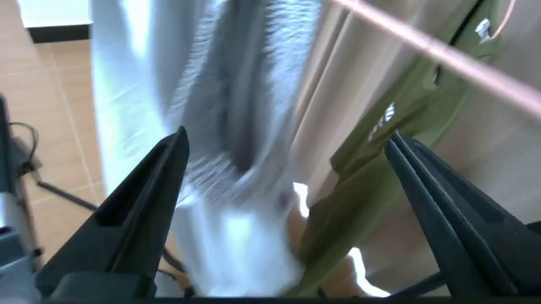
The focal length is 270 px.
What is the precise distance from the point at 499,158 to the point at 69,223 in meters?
1.263

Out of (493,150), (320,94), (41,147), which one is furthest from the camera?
(41,147)

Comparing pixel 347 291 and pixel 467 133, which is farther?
pixel 347 291

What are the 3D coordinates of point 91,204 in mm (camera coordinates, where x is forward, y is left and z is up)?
(1039, 673, -196)

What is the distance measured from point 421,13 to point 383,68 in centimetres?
17.6

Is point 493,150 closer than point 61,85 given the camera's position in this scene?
Yes

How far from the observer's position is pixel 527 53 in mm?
436

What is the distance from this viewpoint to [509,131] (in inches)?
19.64

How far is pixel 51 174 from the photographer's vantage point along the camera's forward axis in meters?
1.077

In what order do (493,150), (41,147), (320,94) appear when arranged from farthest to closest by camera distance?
(41,147) > (320,94) > (493,150)

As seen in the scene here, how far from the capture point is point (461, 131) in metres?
0.563

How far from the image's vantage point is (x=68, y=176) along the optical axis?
1085 millimetres

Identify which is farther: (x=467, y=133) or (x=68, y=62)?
(x=68, y=62)

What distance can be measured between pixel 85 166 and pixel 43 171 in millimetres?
145

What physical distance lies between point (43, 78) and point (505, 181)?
1.850 m

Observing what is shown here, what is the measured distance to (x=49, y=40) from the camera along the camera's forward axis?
1.531 m

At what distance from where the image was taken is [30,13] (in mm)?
1492

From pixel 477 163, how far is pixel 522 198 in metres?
0.096

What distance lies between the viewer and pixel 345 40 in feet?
2.217

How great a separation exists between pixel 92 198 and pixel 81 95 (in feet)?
2.020

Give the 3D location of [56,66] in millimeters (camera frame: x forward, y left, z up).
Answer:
(1440, 1123, 459)

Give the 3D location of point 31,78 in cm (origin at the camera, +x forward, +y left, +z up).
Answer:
(135.4, 117.8, 36.9)

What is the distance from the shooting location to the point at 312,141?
978 millimetres
